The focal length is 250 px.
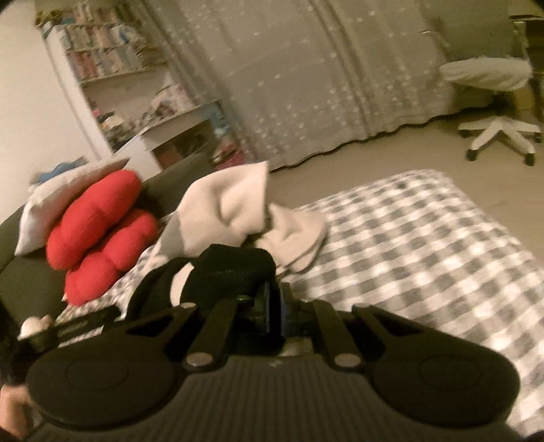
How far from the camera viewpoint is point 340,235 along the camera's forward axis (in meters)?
0.31

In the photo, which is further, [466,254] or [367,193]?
[367,193]

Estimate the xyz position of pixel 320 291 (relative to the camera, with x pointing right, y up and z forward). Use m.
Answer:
(0.047, -0.066, 0.247)

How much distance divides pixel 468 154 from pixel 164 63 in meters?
2.22

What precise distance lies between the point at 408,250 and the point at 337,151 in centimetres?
163.1

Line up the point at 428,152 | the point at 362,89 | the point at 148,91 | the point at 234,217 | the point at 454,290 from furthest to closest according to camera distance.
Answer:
the point at 148,91, the point at 362,89, the point at 428,152, the point at 234,217, the point at 454,290

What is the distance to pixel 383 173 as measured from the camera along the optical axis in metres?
1.23

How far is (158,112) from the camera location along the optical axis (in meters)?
1.68

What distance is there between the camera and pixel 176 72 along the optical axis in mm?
1689

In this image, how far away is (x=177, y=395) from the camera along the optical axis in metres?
0.04

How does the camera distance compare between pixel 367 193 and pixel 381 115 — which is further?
pixel 381 115

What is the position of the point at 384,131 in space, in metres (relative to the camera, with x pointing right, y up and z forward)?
(0.831, 0.713, 1.681)

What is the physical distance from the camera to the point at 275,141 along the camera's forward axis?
1.79 metres

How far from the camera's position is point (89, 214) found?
48.1cm

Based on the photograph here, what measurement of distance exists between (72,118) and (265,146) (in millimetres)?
1366

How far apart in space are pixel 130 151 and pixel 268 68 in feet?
3.50

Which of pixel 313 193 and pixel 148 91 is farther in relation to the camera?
pixel 148 91

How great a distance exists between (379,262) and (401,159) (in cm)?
123.9

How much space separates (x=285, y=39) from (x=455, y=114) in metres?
1.36

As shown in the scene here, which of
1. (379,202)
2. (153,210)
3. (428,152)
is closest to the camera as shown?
(379,202)

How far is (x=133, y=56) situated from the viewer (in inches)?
52.79

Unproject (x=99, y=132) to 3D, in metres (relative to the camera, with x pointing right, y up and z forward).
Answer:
(-0.961, 0.520, 1.083)

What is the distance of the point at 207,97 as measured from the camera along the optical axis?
1.75m
